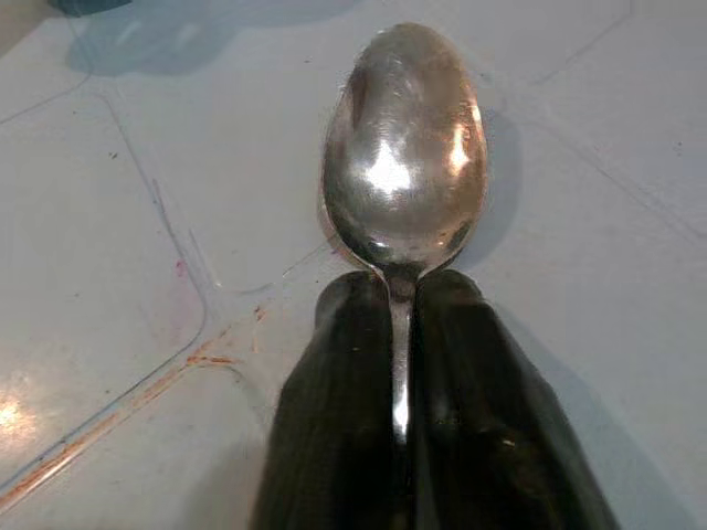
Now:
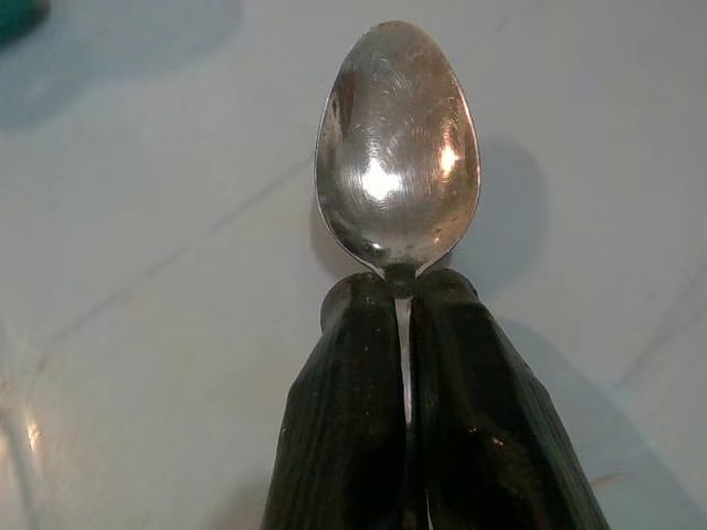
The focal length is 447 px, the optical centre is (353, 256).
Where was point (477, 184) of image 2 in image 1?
moved
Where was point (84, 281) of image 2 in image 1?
[212, 221]
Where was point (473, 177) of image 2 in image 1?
moved
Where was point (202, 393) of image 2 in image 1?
hidden
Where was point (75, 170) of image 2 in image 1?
[180, 97]
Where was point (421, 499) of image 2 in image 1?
on the gripper
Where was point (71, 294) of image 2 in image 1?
[199, 235]
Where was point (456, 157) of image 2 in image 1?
moved
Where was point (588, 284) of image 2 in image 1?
out of view
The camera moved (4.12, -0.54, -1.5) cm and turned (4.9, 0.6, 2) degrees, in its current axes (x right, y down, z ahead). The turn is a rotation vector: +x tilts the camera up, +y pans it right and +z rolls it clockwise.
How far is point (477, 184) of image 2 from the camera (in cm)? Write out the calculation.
Match in image 1: it moved, so can't triangulate
Estimated depth ≈ 10.8 cm
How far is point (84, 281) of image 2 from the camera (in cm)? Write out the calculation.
Match in image 1: (212, 221)
Lens distortion: small
Corrected for the turn = (212, 221) rotated by (-4.9, -0.6, -2) degrees = (207, 264)
Disparity in x = 207 - 84 = 123 px
Pixels from centre = 207 - 353 = -146 px
Depth = (focal length · move right - pixels from centre · move ahead) / disparity = (447 · 4.12 - (-146) · (-1.5)) / 123 = (1841.64 - 219) / 123 = 1622.64 / 123 = 13.2 cm
